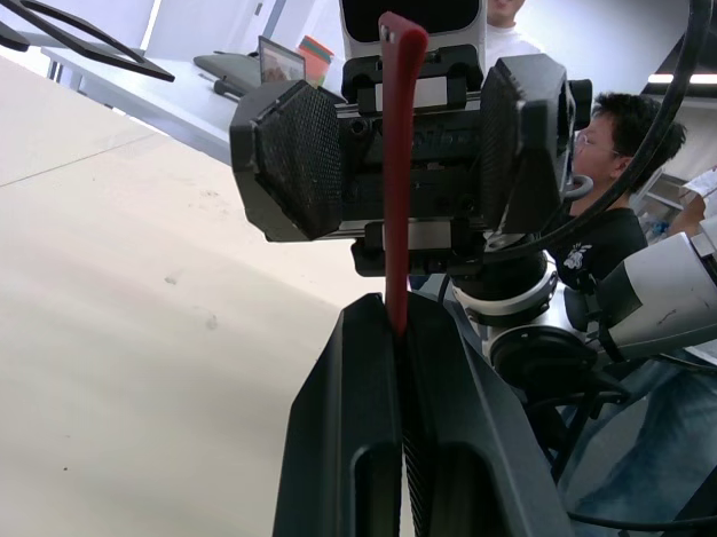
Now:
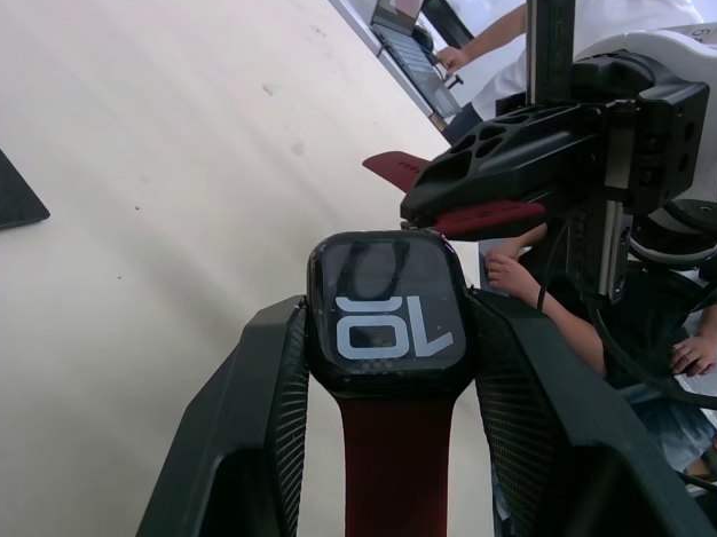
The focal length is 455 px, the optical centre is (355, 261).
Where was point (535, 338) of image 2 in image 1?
on the gripper
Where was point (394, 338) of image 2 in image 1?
out of view
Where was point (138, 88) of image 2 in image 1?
[40, 340]
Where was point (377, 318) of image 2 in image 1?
out of view
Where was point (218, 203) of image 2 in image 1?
[140, 418]
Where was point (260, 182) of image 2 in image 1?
[180, 375]
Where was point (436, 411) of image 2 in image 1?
on the gripper
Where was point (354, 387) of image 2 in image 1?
on the gripper
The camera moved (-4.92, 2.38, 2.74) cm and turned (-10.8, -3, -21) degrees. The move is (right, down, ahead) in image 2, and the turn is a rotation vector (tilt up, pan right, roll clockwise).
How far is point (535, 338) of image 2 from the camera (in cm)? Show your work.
In image 1: it moves with the camera, so can't triangulate
Depth ≈ 7.2 cm
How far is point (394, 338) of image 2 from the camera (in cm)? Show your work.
In image 1: out of view, so can't triangulate
Depth ≈ 8.8 cm
